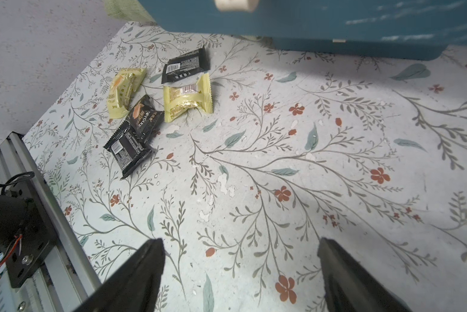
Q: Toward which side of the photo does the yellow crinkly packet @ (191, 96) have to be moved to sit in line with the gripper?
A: right
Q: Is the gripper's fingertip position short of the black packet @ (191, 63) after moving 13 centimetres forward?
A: yes
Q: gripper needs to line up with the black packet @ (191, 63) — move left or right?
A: left
